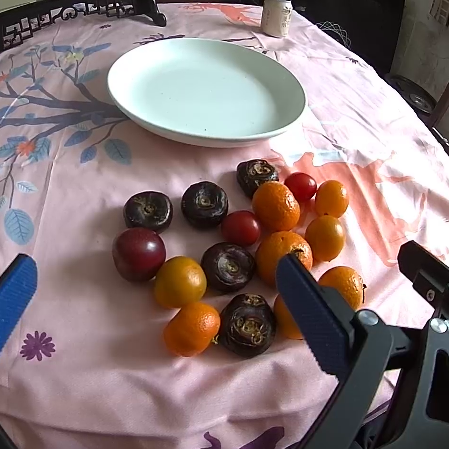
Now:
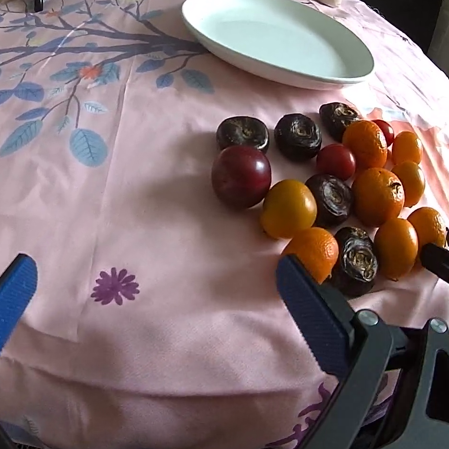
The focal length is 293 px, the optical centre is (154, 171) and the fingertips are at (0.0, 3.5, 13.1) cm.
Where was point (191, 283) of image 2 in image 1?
[93, 346]
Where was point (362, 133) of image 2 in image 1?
[266, 198]
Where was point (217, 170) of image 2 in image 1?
[115, 251]
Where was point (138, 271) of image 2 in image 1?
[54, 334]
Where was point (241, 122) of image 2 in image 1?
[145, 199]
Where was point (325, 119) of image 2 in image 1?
[239, 179]
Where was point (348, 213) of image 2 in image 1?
[246, 280]
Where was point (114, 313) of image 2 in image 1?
[34, 366]
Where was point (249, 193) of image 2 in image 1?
[141, 271]
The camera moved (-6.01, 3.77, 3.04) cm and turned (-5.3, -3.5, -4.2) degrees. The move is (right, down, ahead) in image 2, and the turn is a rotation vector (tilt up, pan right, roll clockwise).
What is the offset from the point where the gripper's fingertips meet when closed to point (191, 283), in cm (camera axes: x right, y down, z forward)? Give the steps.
Same point in image 1: (93, 346)
Lens distortion: too large to triangulate
Estimated depth ≈ 15.8 cm
Right of the camera ≈ 2.1 cm
Down from the camera ≈ 6.4 cm
Offset = (right, down, depth) - fingertips = (2.1, 6.4, 15.8) - (0.0, 3.5, 13.1) = (2.1, 2.9, 2.7) cm
Between the fingers? no
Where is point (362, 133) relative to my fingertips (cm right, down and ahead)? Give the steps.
Same point in image 1: (266, 198)
Lens distortion: too large to triangulate
Estimated depth ≈ 18.6 cm
Right of the camera ≈ 16.2 cm
Down from the camera ≈ -3.0 cm
Offset = (right, down, depth) - fingertips = (16.2, -3.0, 18.6) - (0.0, 3.5, 13.1) = (16.2, -6.5, 5.5) cm
Between the fingers? no
